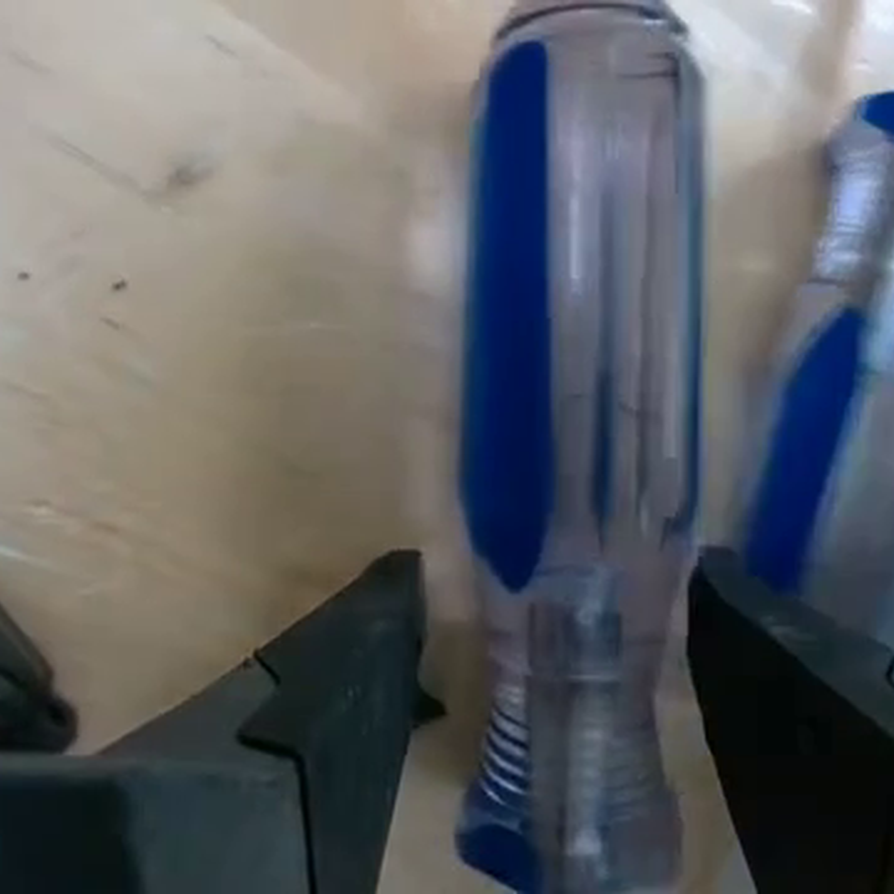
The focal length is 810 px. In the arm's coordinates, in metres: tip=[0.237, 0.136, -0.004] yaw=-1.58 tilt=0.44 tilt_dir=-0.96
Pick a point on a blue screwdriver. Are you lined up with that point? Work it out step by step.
Blue screwdriver: at (584, 423)
Spot straight below the gripper: (558, 594)
Gap right in the picture: about -0.004 m
Gap up in the picture: about 0.024 m
Picture right, in the arm's axes = (cos(yaw), sin(yaw)) = (cos(-1.58), sin(-1.58)) = (-0.009, -1.000)
Picture up, in the arm's axes = (-sin(yaw), cos(yaw)) = (1.000, -0.009)
Move = gap right * picture right + gap up * picture up = -0.004 * (-0.009, -1.000) + 0.024 * (1.000, -0.009) = (0.024, 0.004) m
Target = tip + move = (0.237, 0.136) + (0.024, 0.004) = (0.261, 0.140) m
Distance to move = sqrt(0.024^2 + 0.004^2) = 0.024 m
Lined up (within 0.02 m)? 0.024 >= 0.02, so no
